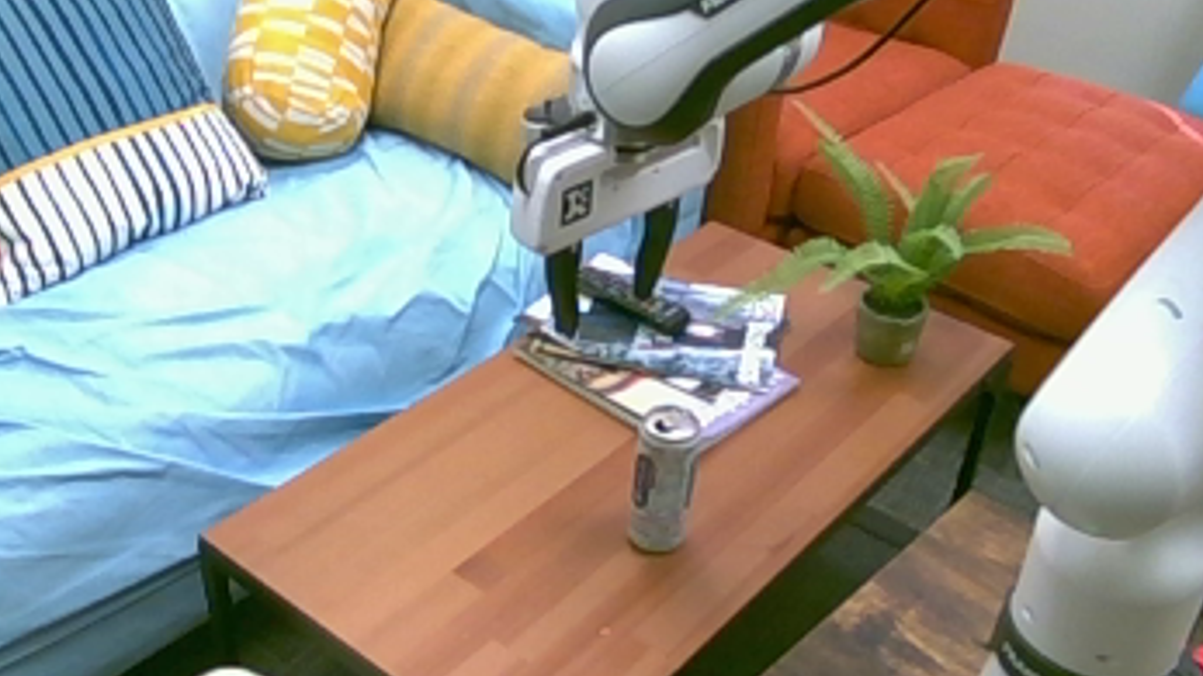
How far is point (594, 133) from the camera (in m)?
1.002
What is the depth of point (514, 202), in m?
1.015
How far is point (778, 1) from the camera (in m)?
0.779
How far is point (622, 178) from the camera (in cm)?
103.8
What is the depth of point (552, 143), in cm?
99.2
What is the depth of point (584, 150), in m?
0.998
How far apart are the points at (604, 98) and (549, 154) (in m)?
0.131
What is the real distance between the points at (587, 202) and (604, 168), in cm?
2.8
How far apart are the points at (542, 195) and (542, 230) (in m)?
0.028
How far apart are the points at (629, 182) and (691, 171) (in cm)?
7.1
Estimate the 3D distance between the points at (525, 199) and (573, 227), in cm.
4.7
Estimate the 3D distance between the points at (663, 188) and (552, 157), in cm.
12.7
